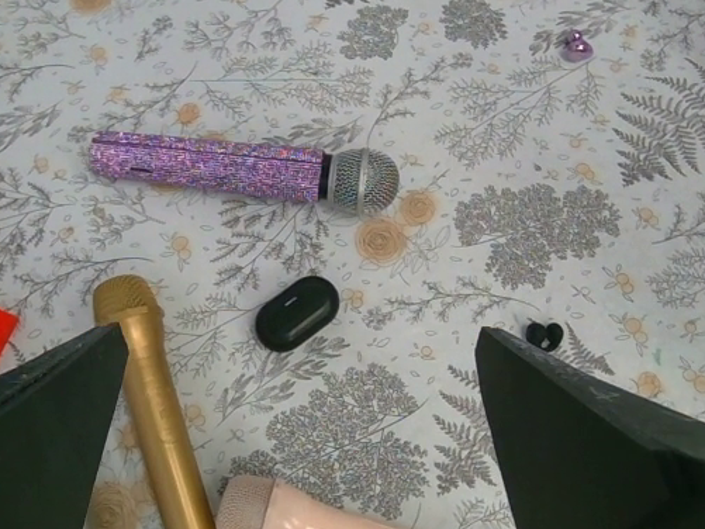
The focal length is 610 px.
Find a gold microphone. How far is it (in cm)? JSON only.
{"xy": [125, 307], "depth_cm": 41.0}
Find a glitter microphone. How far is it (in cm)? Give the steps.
Position in the image: (263, 170)
Edge pixels: (91, 162), (397, 184)
Apparent size = sqrt((397 - 91)**2 + (184 - 162)**2) = 307 px
True size ~ 23.6 cm
Depth = focal length * true size / apparent size = 610 * 23.6 / 307 = 46.9 cm
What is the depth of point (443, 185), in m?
0.49
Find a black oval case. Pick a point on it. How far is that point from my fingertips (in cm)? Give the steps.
Where the fingertips would meet: at (296, 341), depth ~ 14.9 cm
Black oval case: at (300, 311), depth ~ 43.2 cm
Forward = object depth - fingertip depth = 43.2 - 14.9 = 28.3 cm
Right of the fingertips ~ -0.1 cm
Down from the fingertips ~ 1.4 cm
Distance = sqrt(forward**2 + right**2 + down**2) = sqrt(28.3**2 + (-0.1)**2 + 1.4**2) = 28.3 cm
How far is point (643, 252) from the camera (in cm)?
46.7
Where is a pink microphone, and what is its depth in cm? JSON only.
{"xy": [270, 519], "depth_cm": 36.3}
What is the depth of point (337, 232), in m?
0.48
